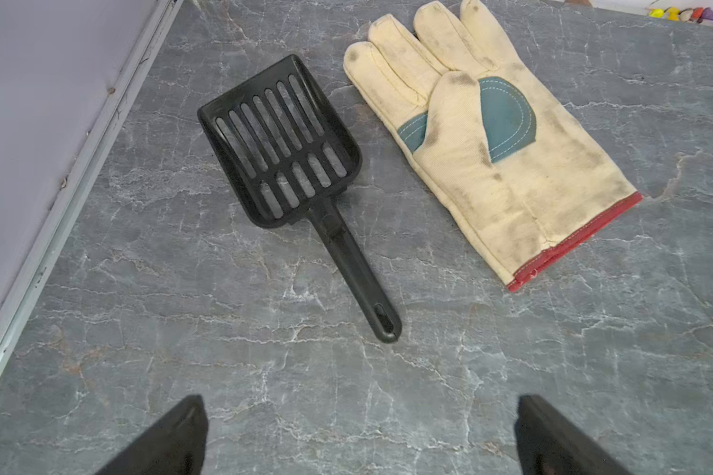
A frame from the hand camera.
Panning which way, right or left, would bring the cream work glove through the centre of the view before it exits?
right
To turn away from the cream work glove, should the wrist camera pan right or left?
left
